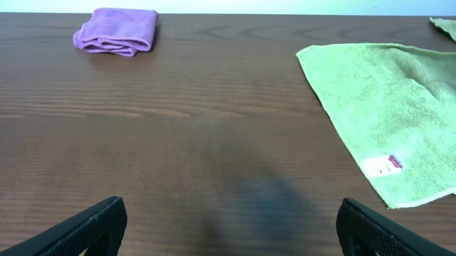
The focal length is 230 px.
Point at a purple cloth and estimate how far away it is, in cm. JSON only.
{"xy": [116, 33], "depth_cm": 40.2}
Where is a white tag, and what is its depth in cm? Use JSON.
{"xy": [383, 166], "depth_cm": 26.2}
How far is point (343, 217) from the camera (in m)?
0.091
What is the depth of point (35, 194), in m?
0.232
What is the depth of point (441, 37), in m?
0.486
